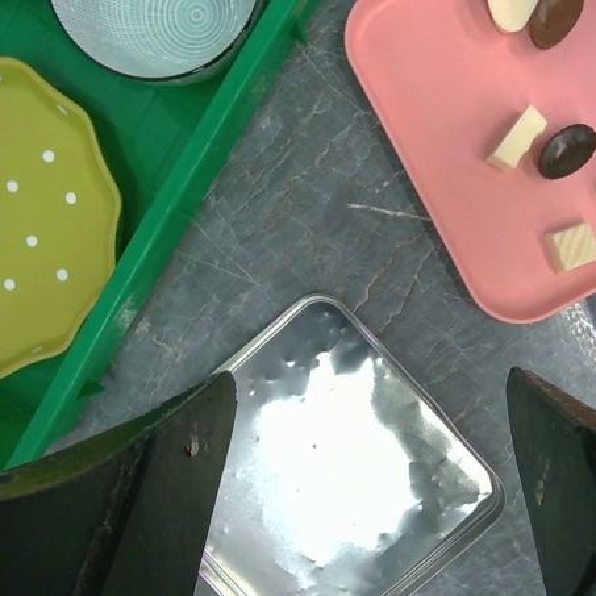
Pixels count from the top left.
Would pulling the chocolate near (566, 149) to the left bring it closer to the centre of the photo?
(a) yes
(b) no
a
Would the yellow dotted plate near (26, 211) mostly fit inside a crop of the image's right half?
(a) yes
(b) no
b
